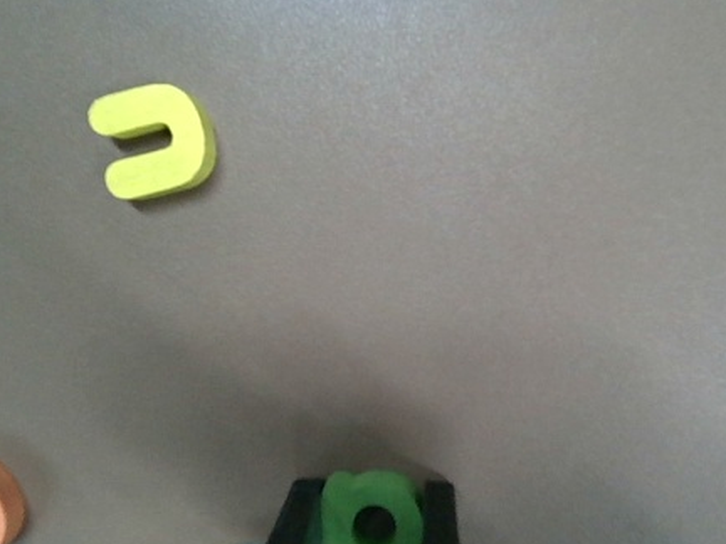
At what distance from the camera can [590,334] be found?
149 millimetres

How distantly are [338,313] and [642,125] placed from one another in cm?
8.3

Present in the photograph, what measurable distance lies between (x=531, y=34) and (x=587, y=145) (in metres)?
0.03

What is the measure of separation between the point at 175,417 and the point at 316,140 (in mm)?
75

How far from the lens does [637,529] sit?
5.95 inches

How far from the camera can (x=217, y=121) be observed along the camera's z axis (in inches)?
6.10

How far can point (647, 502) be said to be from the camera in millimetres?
151

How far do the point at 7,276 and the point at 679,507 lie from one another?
0.17m

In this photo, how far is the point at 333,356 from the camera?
15.6 centimetres

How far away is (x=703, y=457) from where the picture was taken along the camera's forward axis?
5.84 inches

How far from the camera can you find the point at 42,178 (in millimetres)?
160

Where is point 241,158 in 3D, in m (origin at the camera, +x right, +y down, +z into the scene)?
(-0.028, -0.026, 0.155)

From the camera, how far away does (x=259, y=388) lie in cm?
15.8

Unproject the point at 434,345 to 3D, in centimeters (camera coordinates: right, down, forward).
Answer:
(1.7, 1.7, 15.3)

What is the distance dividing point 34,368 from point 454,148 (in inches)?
4.48

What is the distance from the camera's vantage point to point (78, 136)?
15.8 centimetres

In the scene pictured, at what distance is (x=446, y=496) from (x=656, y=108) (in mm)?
102

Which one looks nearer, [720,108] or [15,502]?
[720,108]

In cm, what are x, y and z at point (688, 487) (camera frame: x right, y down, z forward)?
(7.9, 5.2, 14.9)
